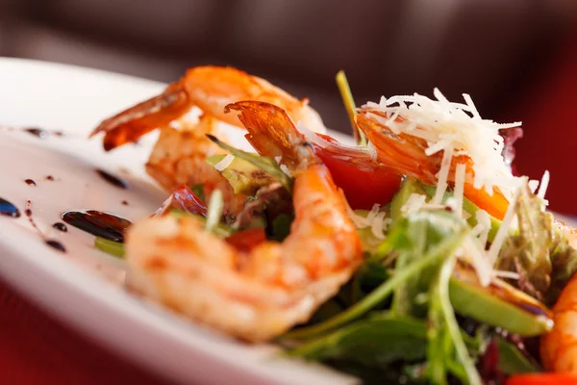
Query: Not the length, the width: how wide is the salad greens at <258, 163>? I need it in centimetres. Round it. Answer in JSON.
Result: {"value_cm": 1}
Query: Could you estimate how far the salad greens at <258, 163> is from the camera? I need it in centimetres. Round it. Answer in JSON.
Result: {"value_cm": 27}
Query: narrower than 10 cm, the grilled shrimp at <264, 268>? Answer in JSON.
Result: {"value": true}
Query: how far away is the grated cheese at <450, 133> from the camera in this shot
I need it in centimetres. Round it. Answer in JSON.
Result: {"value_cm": 27}
